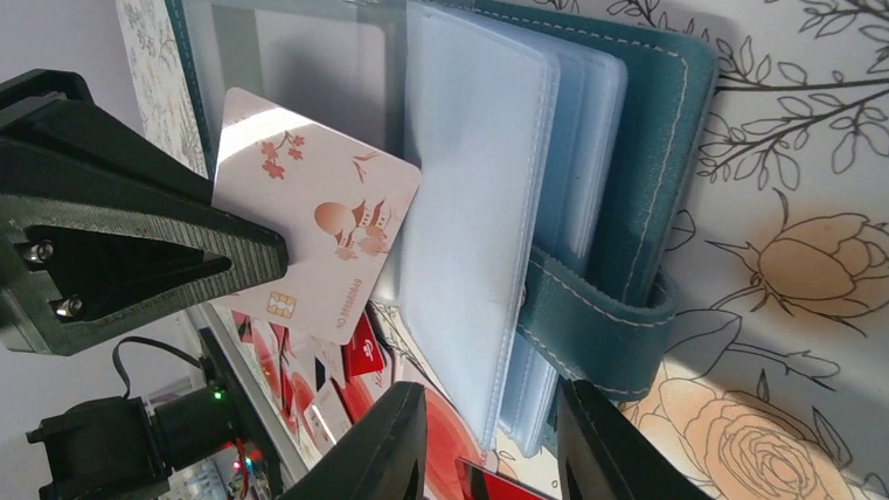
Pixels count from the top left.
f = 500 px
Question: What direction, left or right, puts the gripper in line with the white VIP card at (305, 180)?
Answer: left

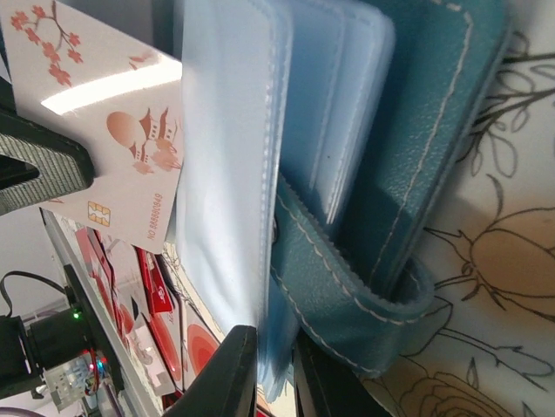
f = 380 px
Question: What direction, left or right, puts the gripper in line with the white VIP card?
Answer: left

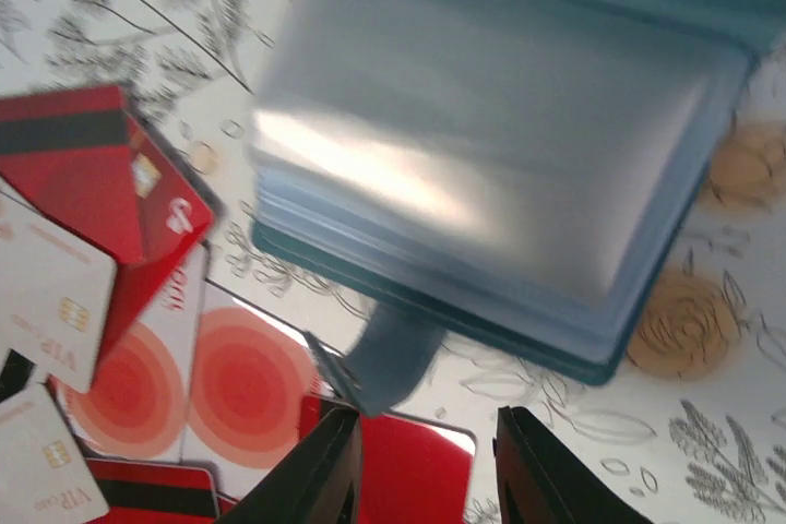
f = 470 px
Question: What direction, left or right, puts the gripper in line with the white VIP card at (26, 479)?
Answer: left

